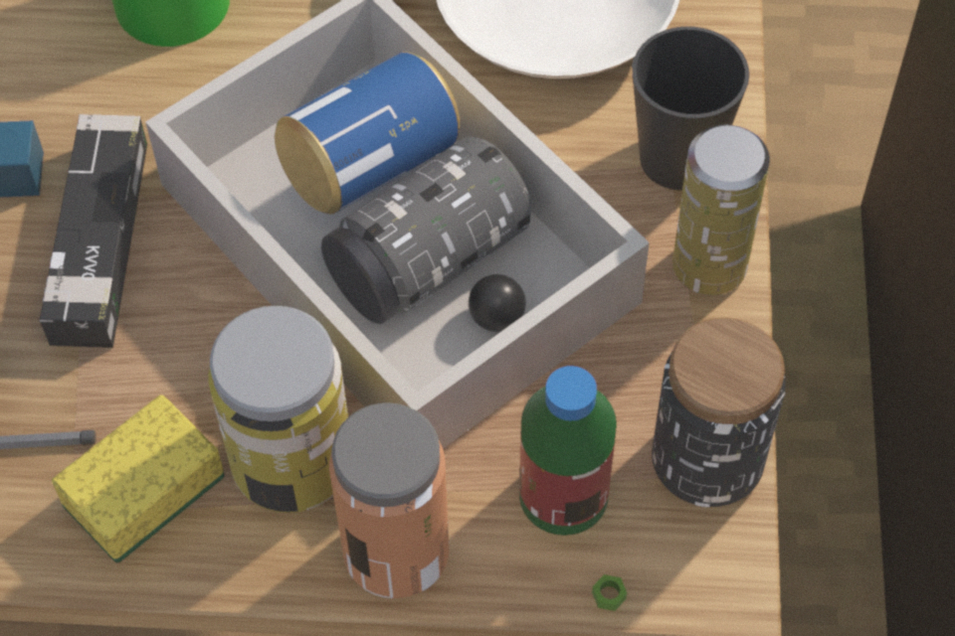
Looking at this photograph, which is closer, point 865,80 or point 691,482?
point 691,482

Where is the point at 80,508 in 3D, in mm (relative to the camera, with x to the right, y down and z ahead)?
(-252, 121, 1186)

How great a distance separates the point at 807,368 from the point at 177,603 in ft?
4.04

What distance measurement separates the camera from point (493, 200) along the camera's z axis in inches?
49.99

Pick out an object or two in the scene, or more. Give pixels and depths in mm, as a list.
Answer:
- ball (496, 302): 1263 mm

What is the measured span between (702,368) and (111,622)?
0.42 metres

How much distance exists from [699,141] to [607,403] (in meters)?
0.19

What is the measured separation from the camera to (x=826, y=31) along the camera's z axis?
254.3cm

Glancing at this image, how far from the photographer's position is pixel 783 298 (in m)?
2.32

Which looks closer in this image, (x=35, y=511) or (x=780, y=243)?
(x=35, y=511)

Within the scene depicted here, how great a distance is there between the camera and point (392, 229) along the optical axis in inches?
49.07

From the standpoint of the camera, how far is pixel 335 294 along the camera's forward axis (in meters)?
1.31

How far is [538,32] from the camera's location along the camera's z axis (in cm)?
143.3

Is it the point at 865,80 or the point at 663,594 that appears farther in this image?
the point at 865,80

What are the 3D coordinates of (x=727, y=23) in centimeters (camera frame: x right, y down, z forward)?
(19.3, -22.7, 144.2)

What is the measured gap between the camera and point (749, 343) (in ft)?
3.75

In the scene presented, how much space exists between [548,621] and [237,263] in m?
0.34

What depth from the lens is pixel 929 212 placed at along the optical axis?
1953 millimetres
